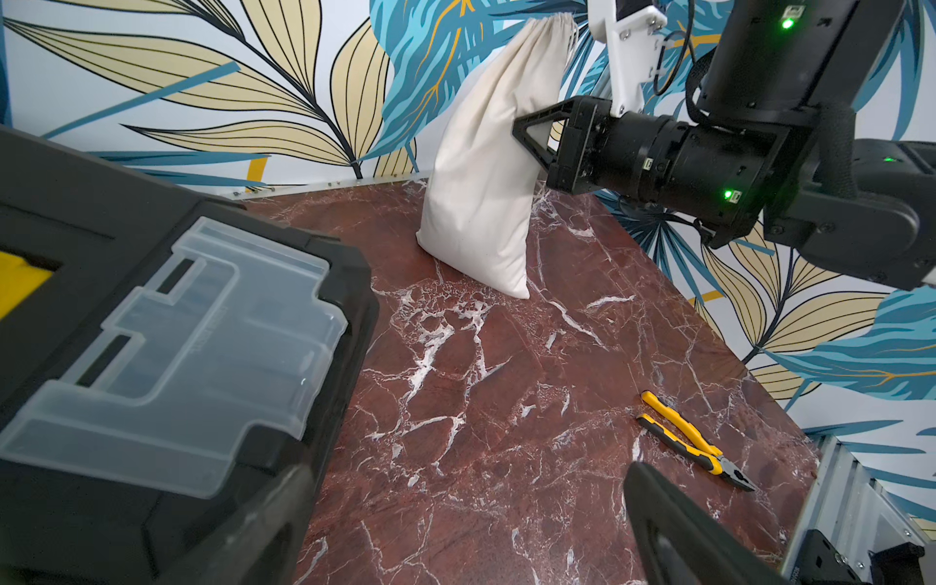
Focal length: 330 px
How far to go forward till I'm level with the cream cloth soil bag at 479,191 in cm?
32.4 centimetres
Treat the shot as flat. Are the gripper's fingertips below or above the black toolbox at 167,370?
below
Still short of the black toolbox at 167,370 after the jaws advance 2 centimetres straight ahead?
yes
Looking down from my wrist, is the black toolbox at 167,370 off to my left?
yes
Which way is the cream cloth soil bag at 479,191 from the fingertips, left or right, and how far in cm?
1.4 centimetres right
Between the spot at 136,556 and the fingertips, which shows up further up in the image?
the fingertips
